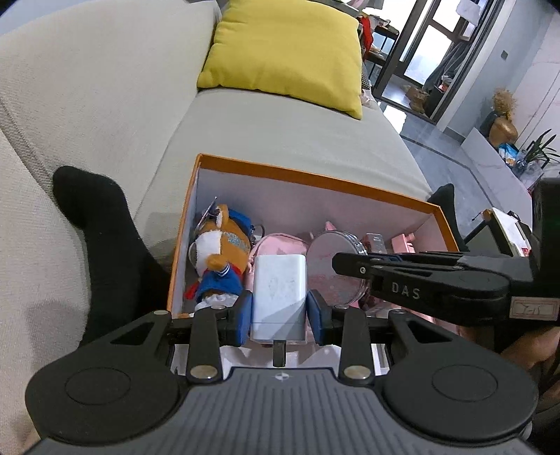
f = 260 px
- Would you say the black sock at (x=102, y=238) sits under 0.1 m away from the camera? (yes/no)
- No.
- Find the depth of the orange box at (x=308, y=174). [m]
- 0.25 m.
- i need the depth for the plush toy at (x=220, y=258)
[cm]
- Approximately 22 cm.
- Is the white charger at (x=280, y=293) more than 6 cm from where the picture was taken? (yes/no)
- Yes.
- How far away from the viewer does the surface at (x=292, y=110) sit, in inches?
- It's about 23 in away.
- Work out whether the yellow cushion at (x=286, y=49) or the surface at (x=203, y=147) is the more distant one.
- The yellow cushion at (x=286, y=49).
